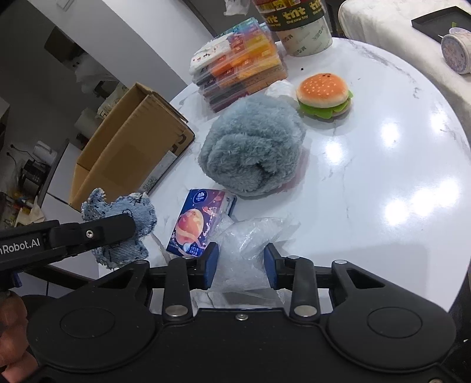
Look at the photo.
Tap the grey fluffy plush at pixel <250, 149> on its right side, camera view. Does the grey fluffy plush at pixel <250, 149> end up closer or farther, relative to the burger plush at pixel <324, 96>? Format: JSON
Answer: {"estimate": "farther"}
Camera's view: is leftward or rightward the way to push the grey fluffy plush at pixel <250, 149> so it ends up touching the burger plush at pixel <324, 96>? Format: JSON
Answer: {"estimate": "rightward"}
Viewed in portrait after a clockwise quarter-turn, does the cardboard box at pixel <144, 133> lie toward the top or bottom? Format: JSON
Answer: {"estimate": "top"}
